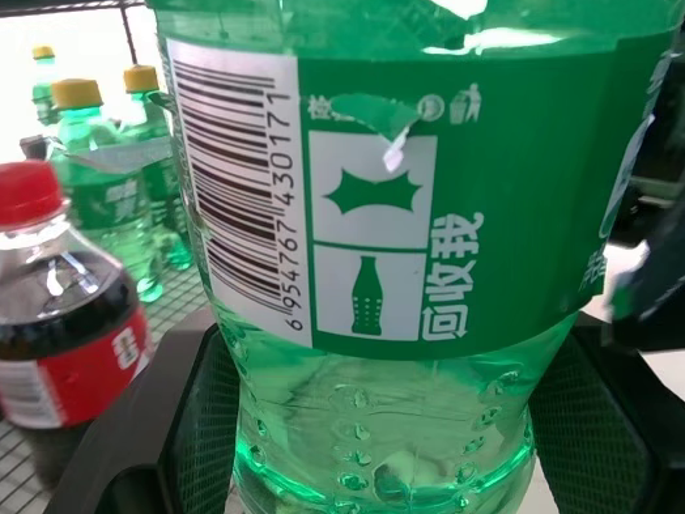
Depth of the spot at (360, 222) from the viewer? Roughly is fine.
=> Its depth is about 5 cm.
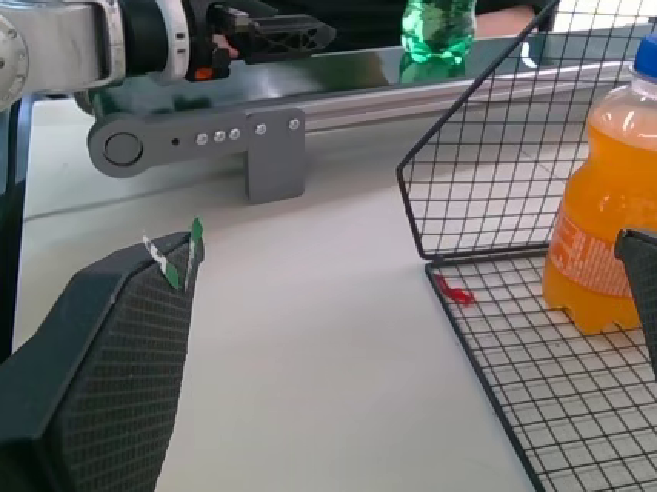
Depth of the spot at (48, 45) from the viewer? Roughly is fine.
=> Its depth is about 33 cm.
